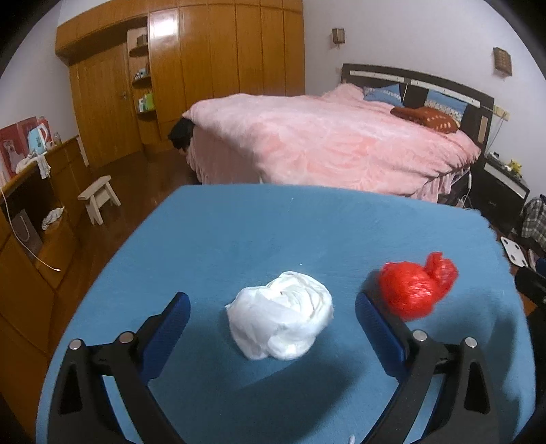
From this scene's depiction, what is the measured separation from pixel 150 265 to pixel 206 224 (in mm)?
90

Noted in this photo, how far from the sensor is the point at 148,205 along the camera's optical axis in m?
1.324

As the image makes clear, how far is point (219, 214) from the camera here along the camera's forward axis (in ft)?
0.908

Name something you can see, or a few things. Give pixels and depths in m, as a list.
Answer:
- crumpled red plastic bag (418, 289): 0.134 m
- crumpled white plastic bag (282, 316): 0.121 m
- blue cloth table (273, 232): 0.245 m

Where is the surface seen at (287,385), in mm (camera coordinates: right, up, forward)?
(10, -107, 118)

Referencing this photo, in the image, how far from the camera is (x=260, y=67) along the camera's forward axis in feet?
7.535

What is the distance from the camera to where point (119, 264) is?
0.207 metres

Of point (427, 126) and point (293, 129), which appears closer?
point (293, 129)

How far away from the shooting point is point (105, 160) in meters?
2.279

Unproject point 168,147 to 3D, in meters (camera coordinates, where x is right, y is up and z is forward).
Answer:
(-1.393, 1.136, 2.372)

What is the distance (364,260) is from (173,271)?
20.2cm

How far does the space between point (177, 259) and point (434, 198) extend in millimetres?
949

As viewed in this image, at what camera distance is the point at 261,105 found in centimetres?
104.2

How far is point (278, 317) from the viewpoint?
12.0 centimetres

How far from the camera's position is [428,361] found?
4.7 centimetres

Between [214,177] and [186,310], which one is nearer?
[186,310]

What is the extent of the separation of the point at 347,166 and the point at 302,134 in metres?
0.128

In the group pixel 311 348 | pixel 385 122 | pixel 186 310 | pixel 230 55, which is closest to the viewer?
pixel 186 310
